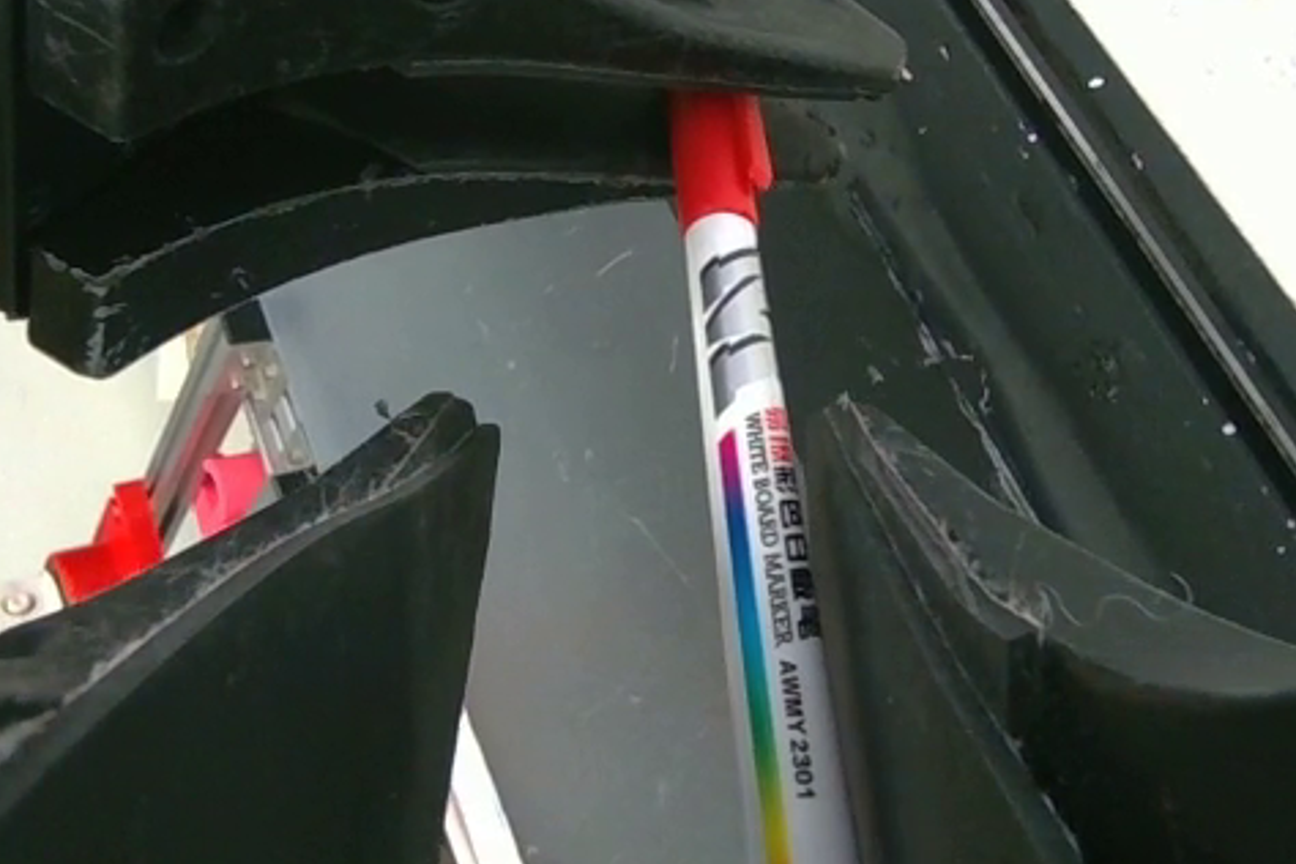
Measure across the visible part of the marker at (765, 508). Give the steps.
Real size ≈ 1.0 cm
Edges: (714, 515), (804, 504)
Apparent size = √((804 − 714)² + (515 − 504)²) = 91 px
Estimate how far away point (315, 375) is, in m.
0.699
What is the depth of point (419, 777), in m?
0.105
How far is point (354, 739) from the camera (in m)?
0.082
